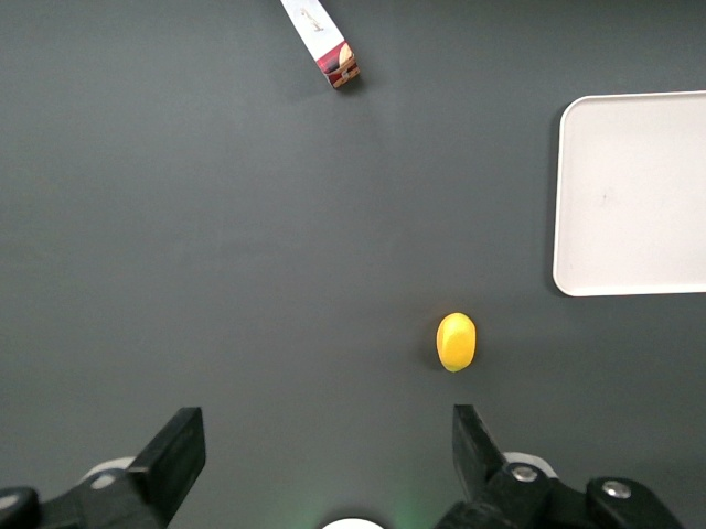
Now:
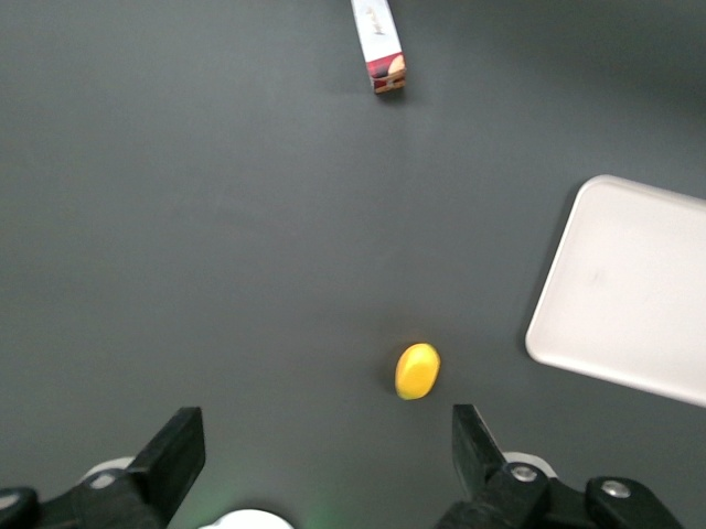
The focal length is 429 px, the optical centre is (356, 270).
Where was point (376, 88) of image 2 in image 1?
[333, 83]
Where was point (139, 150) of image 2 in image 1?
[134, 212]
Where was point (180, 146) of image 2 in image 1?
[169, 196]
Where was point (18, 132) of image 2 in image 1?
[23, 230]
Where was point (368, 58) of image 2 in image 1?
[317, 57]
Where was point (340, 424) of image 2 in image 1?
[398, 414]
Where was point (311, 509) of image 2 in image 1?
[396, 503]
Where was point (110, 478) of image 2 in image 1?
on the gripper
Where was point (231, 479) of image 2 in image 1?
[311, 496]
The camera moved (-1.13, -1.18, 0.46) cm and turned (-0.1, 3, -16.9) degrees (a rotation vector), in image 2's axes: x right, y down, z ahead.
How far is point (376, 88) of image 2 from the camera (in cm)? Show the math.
In image 1: (333, 83)
Lens distortion: small
With the camera's turn undone = (333, 83) rotated by (0.1, -3, 16.9) degrees = (366, 80)
Shift in x = 366 - 376 = -10 px
Pixels from centre = 366 - 356 = 10 px
Depth = (focal length × move right - pixels from centre × move ahead) / shift = (429 × (-1.13) - 10 × 0.46) / (-10) = (-484.77 - 4.6) / (-10) = -489.37 / (-10) = 48.9 cm
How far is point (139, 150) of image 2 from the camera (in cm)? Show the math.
In image 1: (134, 212)
Lens distortion: small
With the camera's turn undone = (134, 212) rotated by (0.1, -3, 16.9) degrees = (133, 142)
Shift in y = 142 - 150 = -8 px, too small to triangulate
Depth ≈ 57.7 cm
